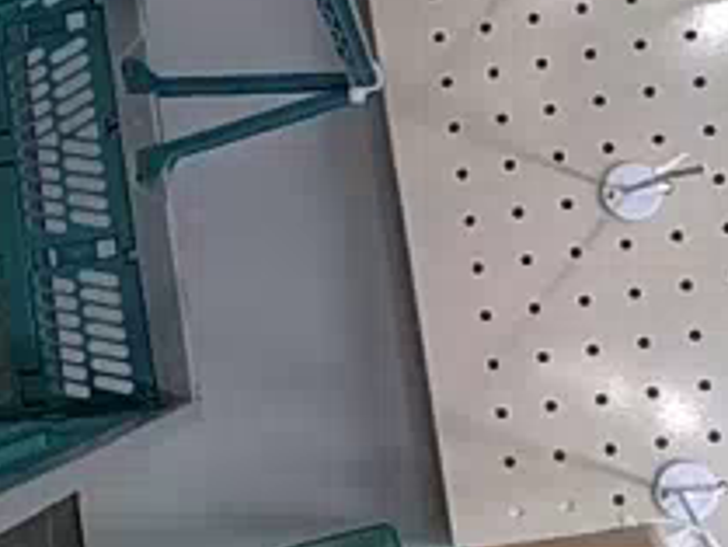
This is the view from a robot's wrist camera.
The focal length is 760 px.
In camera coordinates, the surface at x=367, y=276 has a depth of 19.8 in.
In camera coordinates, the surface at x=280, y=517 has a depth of 19.9 in.
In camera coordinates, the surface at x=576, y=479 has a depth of 17.5 in.
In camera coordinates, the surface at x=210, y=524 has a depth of 20.2 in.
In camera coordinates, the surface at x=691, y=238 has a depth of 17.4 in.
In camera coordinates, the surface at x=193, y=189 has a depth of 20.5 in.
